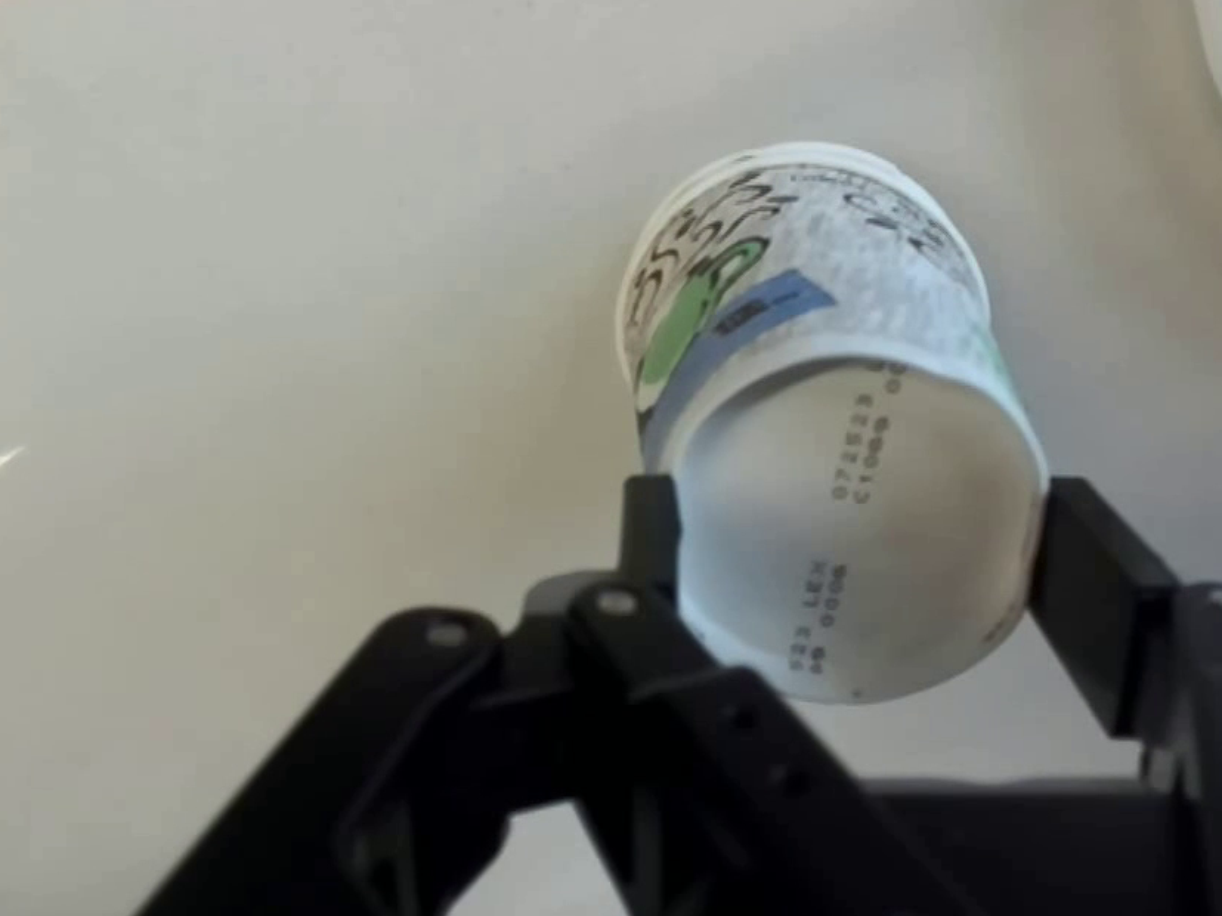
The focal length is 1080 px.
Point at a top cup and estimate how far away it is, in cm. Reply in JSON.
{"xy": [832, 423], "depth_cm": 15.5}
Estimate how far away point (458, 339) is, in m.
0.299
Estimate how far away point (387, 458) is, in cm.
31.3
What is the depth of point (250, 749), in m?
0.354
